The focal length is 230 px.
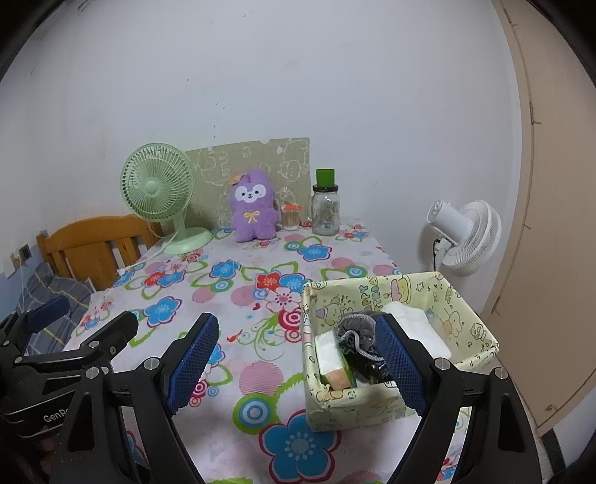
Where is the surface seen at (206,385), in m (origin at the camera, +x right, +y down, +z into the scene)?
(-0.116, 0.169, 0.247)

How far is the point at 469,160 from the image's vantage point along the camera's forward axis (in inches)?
26.61

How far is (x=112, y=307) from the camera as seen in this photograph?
0.377 metres

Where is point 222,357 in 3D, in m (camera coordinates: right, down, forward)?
(-0.104, 0.145, 0.291)

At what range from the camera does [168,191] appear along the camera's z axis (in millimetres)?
492

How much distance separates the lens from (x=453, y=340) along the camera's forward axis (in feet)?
0.720

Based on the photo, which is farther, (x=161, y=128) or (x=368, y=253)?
(x=161, y=128)

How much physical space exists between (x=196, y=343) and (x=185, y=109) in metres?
0.777

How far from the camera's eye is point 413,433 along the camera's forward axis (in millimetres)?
167

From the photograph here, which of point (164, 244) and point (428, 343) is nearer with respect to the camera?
point (428, 343)

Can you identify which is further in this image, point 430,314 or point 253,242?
point 253,242

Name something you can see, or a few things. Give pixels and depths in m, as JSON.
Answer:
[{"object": "yellow cartoon-print box", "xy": [373, 406], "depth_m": 0.145}, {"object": "purple plush toy", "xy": [254, 210], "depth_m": 0.624}, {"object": "white fan", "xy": [466, 238], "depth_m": 0.607}, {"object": "grey drawstring pouch", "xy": [356, 330], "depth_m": 0.211}, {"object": "tissue pack", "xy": [332, 357], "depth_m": 0.197}]

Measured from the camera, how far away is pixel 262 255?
0.567 metres

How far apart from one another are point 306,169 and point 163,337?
24.14 inches

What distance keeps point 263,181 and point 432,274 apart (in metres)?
0.545

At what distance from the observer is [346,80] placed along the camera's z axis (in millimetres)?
564

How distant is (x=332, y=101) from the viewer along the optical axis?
1.963 feet

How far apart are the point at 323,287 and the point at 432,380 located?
211 mm
